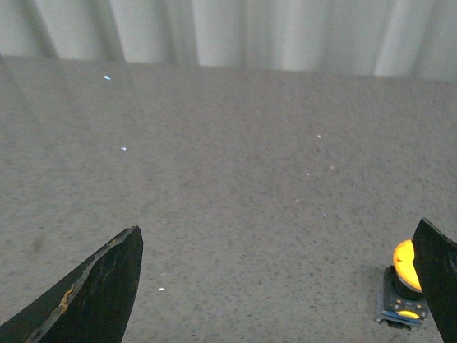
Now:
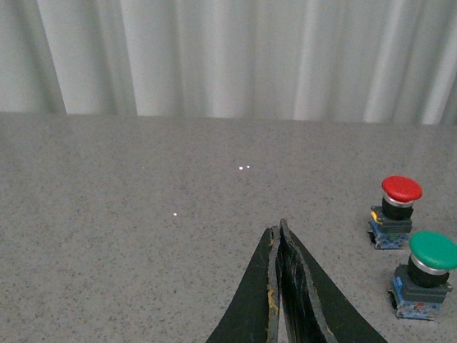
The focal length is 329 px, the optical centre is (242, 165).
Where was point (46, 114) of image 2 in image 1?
[105, 62]
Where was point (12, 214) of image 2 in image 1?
[86, 179]
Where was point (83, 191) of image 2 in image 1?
[152, 156]
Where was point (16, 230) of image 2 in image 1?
[93, 198]
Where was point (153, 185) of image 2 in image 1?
[224, 153]
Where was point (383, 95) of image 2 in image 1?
out of view
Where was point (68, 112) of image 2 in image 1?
[127, 60]
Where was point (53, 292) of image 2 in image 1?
hidden
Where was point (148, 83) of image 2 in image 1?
[213, 30]
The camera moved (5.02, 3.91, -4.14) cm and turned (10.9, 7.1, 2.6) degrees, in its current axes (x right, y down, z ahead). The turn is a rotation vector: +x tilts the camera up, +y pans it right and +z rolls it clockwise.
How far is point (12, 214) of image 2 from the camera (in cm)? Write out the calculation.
In image 1: (86, 179)
Lens distortion: small
With the camera's turn undone = (86, 179) rotated by (-10.9, -7.1, -2.6) degrees = (29, 255)
Shift in y = 255 - 214 = 41 px
Pixels from centre = 255 - 165 = 90 px
Depth = (focal length * move down - pixels from centre * move ahead) / shift = (329 * 3.91 - 90 * (-4.14)) / 41 = (1286.39 - (-372.6)) / 41 = 1658.99 / 41 = 40.5 cm
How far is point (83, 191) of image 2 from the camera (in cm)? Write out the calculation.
In image 1: (152, 156)
Lens distortion: small
With the camera's turn undone = (152, 156) rotated by (-10.9, -7.1, -2.6) degrees = (106, 225)
Shift in y = 225 - 191 = 34 px
Pixels from centre = 225 - 165 = 60 px
Depth = (focal length * move down - pixels from centre * move ahead) / shift = (329 * 3.91 - 60 * (-4.14)) / 34 = (1286.39 - (-248.4)) / 34 = 1534.79 / 34 = 45.1 cm
